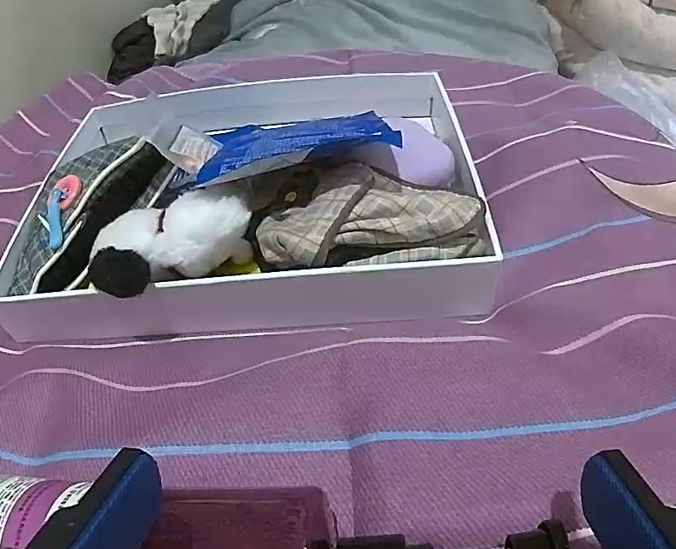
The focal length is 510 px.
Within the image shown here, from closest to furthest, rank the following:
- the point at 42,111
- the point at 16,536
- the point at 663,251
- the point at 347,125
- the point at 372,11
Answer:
1. the point at 16,536
2. the point at 663,251
3. the point at 347,125
4. the point at 42,111
5. the point at 372,11

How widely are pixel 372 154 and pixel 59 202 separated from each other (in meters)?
0.18

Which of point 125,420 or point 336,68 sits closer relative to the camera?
point 125,420

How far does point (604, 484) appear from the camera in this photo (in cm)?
9.0

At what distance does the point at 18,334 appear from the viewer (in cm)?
24.3

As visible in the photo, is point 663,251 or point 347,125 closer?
point 663,251

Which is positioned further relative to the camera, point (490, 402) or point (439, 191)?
point (439, 191)

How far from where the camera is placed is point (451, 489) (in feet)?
0.47

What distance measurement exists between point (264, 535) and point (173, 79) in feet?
1.56

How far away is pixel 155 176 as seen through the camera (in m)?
0.27

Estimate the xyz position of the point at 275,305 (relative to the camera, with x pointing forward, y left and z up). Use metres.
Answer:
(0.227, 0.028, -0.014)

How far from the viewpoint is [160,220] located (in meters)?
0.23

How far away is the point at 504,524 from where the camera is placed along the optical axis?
132 mm

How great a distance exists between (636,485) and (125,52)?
0.96 meters

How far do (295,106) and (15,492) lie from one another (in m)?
0.32

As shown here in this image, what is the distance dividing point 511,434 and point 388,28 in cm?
65.3

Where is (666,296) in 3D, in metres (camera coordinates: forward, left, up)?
(0.191, -0.145, -0.008)

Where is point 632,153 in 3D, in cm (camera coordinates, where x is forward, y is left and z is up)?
(27.6, -18.4, 7.9)

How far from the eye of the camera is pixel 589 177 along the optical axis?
0.856ft

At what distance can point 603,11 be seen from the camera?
1.808ft

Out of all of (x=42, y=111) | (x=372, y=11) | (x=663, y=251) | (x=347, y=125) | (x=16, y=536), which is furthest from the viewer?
(x=372, y=11)

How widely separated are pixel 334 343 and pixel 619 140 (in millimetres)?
233

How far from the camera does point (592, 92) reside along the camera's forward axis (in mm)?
342
